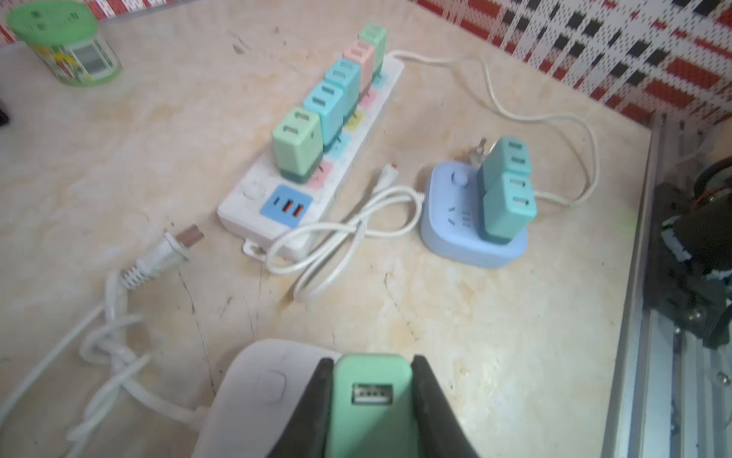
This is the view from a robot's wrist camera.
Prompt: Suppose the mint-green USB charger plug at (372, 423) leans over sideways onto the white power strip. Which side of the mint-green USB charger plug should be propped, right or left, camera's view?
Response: left

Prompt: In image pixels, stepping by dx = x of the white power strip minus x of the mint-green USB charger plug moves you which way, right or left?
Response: left

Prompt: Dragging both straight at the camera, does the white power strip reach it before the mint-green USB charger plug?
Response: no

